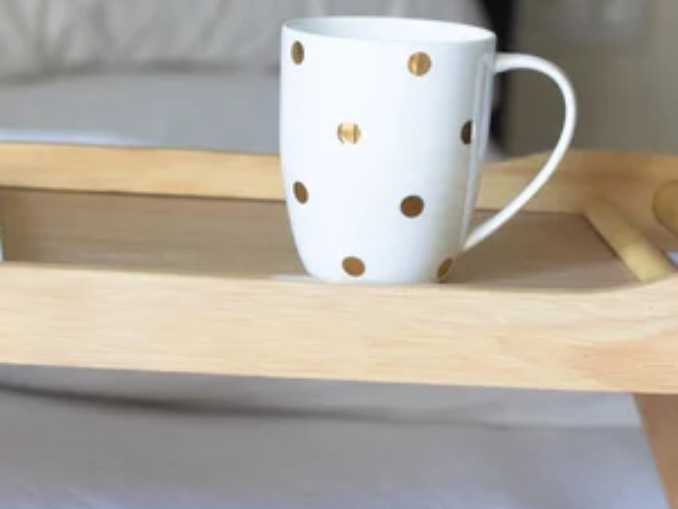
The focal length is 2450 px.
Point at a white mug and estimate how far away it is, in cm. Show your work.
Pixel: (393, 143)
Edges: (357, 280), (424, 21)
Size in pixels = √((424 - 357)² + (280 - 21)²) = 268 px
Physical size ≈ 10.3 cm
Distance = focal length × physical size / size in pixels = 2450 × 10.3 / 268 = 94.2 cm
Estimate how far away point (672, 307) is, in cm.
89.1
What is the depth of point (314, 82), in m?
0.947
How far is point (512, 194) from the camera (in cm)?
112.0
